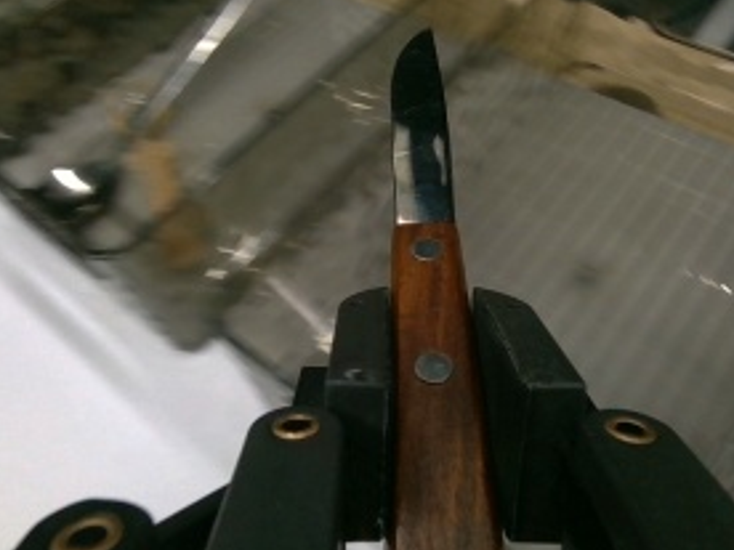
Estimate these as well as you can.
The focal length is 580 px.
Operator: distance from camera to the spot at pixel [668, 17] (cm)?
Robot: It's roughly 30.2 cm from the lens.
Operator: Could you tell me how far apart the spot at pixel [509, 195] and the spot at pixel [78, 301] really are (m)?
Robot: Roughly 0.210 m.
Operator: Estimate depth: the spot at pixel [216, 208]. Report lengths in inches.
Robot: Around 11.5 in.
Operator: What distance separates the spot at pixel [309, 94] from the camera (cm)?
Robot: I'd estimate 33.1 cm.
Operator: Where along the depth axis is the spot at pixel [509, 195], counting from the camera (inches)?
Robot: It's roughly 11.0 in from the lens.
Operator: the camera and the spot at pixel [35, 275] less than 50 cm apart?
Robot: yep
